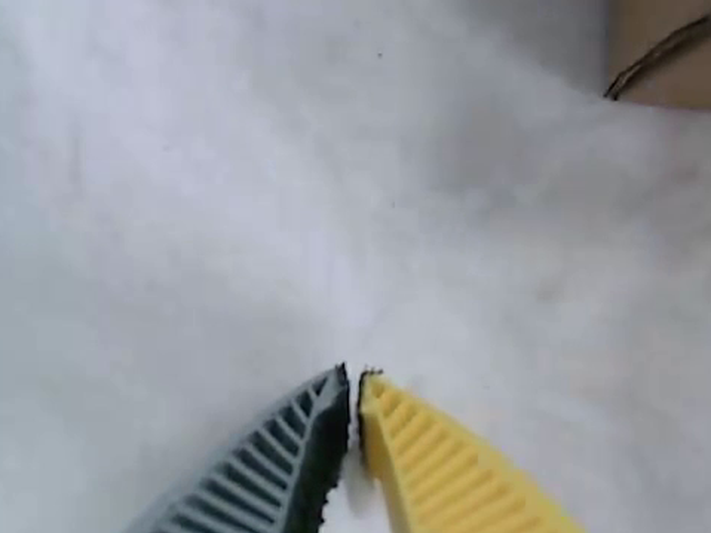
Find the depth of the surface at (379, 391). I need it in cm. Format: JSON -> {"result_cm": 12.2}
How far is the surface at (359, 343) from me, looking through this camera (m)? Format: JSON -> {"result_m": 0.137}
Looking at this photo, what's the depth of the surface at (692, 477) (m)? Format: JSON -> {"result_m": 0.138}
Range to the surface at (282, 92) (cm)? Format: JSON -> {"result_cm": 13.6}
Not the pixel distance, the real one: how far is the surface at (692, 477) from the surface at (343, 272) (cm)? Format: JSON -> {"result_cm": 8.6}
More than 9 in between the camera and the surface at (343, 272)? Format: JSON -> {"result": false}
